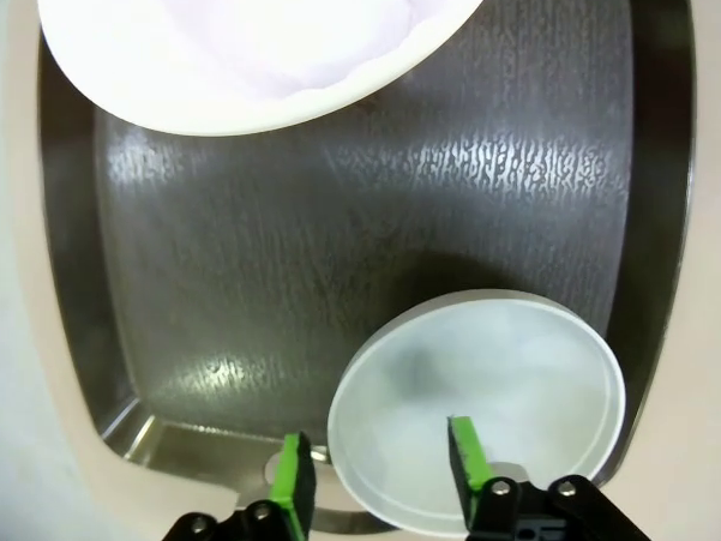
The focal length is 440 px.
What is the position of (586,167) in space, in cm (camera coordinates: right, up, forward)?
(10.5, 4.8, 18.1)

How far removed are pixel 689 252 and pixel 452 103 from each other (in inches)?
5.84

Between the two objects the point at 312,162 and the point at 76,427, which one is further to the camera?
the point at 76,427

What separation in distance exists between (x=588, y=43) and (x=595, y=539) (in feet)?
0.629

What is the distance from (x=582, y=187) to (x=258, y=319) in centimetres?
16.8

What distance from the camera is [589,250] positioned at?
193 mm

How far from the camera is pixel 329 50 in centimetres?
16.7

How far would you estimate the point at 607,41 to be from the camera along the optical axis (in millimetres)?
160

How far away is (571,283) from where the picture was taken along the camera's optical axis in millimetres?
200

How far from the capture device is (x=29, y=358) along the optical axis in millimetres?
226

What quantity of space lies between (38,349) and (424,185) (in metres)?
0.251

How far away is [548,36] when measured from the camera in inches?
6.35

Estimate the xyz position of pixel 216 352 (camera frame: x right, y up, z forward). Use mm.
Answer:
(-75, -42, 216)

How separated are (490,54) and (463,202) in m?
0.067

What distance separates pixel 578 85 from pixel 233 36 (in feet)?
0.506

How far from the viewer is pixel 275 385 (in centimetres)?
22.2

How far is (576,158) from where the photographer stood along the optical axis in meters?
0.180

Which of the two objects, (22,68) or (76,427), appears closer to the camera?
(22,68)

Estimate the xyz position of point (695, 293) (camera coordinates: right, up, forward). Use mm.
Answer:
(188, -11, 193)

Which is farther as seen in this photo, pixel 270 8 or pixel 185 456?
pixel 185 456

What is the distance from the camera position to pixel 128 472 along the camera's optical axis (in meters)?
0.246
